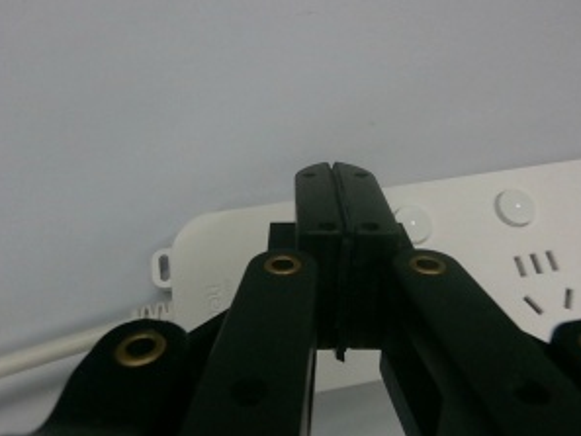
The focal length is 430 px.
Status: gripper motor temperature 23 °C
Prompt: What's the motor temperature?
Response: The gripper motor temperature is 23 °C.

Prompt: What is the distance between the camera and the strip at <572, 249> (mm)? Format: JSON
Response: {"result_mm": 157}

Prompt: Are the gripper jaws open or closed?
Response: Closed.

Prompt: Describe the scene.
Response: A black robot gripper with brass-coloured fittings is in front of a white power strip. The strip has round buttons and socket slots, and a pale cable runs off to the left. The background is a plain, pale surface.

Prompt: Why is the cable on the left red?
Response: It isn't red; it's white.

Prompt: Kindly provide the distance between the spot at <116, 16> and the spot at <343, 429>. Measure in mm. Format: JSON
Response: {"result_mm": 238}

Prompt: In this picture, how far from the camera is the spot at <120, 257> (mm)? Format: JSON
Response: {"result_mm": 184}

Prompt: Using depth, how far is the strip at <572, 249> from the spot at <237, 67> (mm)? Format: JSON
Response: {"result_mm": 177}

